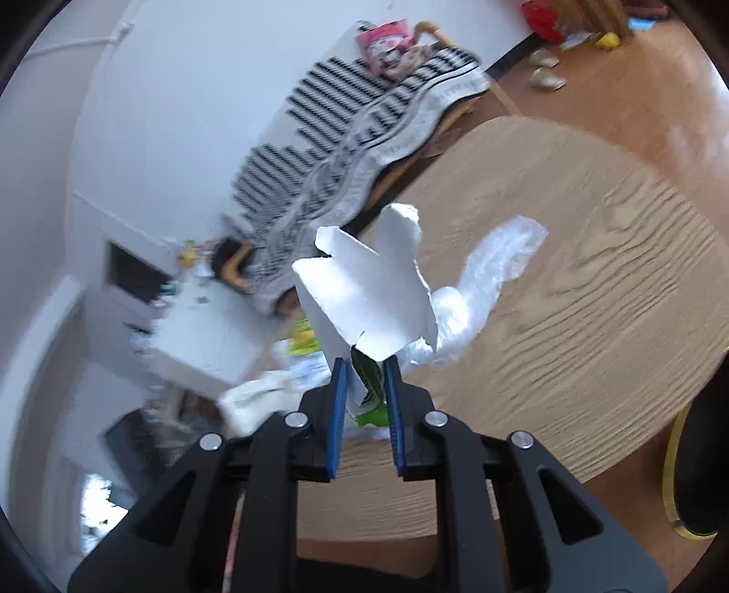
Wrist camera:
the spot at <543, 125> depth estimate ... 276 millimeters
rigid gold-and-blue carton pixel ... No rigid gold-and-blue carton visible
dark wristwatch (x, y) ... Not visible
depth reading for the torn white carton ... 129 millimeters
